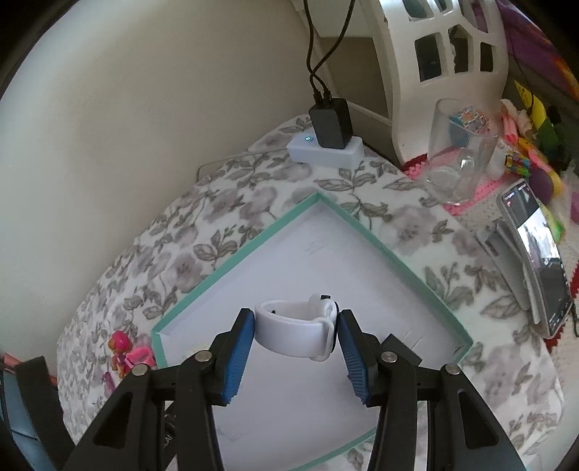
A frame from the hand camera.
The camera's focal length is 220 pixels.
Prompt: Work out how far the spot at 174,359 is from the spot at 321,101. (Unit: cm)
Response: 39.7

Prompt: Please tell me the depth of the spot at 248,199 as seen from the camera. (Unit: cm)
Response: 34.2

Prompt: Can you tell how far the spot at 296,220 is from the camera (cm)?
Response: 26.9

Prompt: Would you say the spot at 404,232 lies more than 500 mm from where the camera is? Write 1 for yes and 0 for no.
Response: 0

